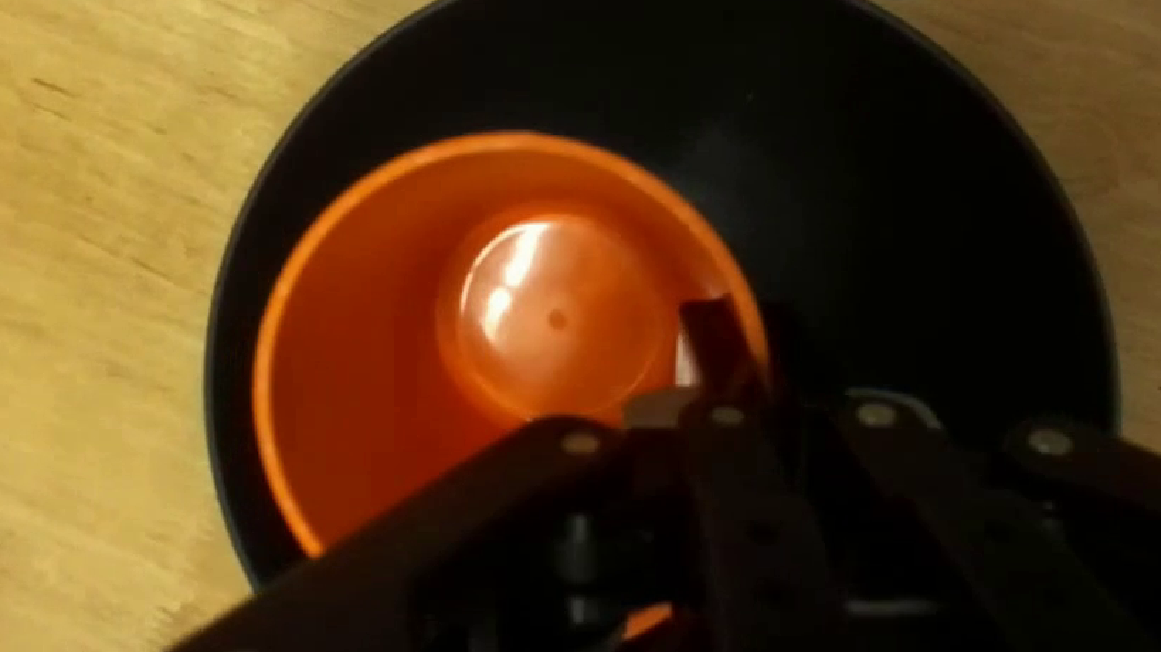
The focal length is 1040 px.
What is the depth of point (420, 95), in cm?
20.7
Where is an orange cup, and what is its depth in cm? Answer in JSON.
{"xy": [486, 282], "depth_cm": 22.9}
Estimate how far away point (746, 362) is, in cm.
14.6
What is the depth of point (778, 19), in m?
0.20
